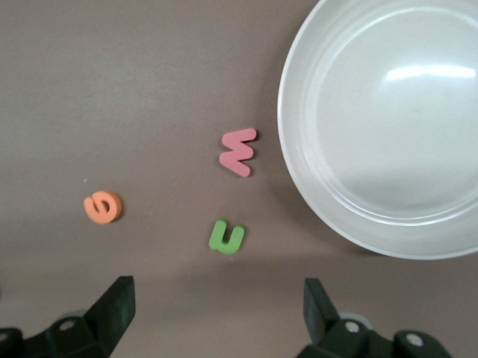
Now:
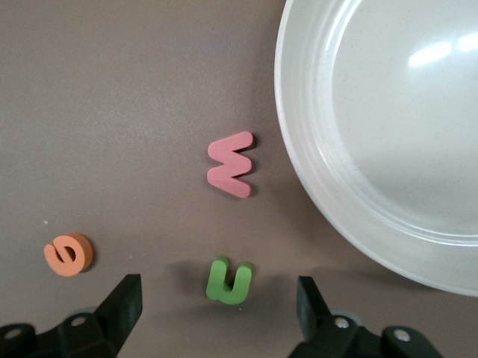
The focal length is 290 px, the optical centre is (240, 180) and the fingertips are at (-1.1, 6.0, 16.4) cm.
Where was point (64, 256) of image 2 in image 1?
[100, 207]
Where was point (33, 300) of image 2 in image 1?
[70, 241]
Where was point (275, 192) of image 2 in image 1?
[267, 174]
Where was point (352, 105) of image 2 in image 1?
[329, 118]
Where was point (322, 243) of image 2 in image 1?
[297, 214]
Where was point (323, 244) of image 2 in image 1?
[298, 214]
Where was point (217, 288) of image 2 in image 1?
[217, 241]
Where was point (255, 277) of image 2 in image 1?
[246, 236]
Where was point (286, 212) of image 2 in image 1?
[274, 190]
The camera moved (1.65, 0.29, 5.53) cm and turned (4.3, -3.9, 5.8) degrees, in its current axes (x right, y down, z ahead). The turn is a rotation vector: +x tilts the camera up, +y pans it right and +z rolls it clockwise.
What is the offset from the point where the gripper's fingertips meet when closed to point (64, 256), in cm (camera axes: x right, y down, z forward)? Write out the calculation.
Match in image 1: (100, 207)
Lens distortion: small
With the camera's turn undone = (100, 207) rotated by (-4.3, 3.9, -5.8) degrees = (127, 241)
Parallax in x = 127 - 64 = 63 px
Pixels from centre = 127 - 240 = -113 px
Depth = (focal length * move right - pixels from centre * move ahead) / parallax = (290 * 1.65 - (-113) * 5.53) / 63 = (478.5 - (-624.89)) / 63 = 1103.39 / 63 = 17.5 cm
Right of the camera: about -10.8 cm
Down from the camera: about 4.7 cm
Offset = (right, down, depth) - fingertips = (-10.8, 4.7, 17.5) - (-1.1, 6.0, 16.4) = (-9.7, -1.3, 1.1) cm
Is that point where the fingertips would close? no
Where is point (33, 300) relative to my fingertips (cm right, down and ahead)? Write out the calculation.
Match in image 1: (70, 241)
Lens distortion: small
With the camera's turn undone = (70, 241) rotated by (-4.3, 3.9, -5.8) degrees = (100, 277)
Parallax in x = 100 - 33 = 67 px
Pixels from centre = 100 - 240 = -140 px
Depth = (focal length * move right - pixels from centre * move ahead) / parallax = (290 * 1.65 - (-140) * 5.53) / 67 = (478.5 - (-774.2)) / 67 = 1252.7 / 67 = 18.7 cm
Right of the camera: about -13.5 cm
Down from the camera: about 7.9 cm
Offset = (right, down, depth) - fingertips = (-13.5, 7.9, 18.7) - (-1.1, 6.0, 16.4) = (-12.4, 1.9, 2.3) cm
Is that point where the fingertips would close? no
